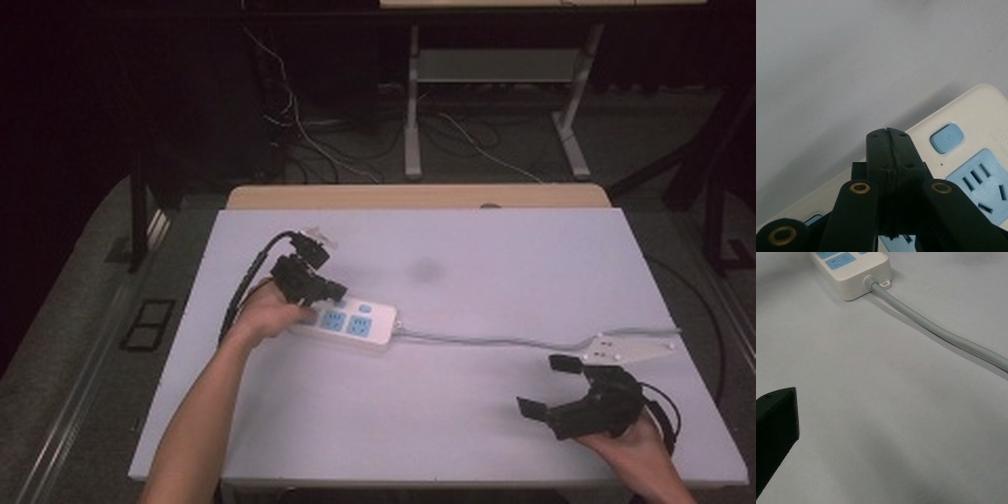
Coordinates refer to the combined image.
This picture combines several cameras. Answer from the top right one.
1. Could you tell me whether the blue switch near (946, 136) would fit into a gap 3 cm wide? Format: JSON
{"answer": true}
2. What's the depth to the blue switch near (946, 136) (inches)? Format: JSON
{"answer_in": 5.1}
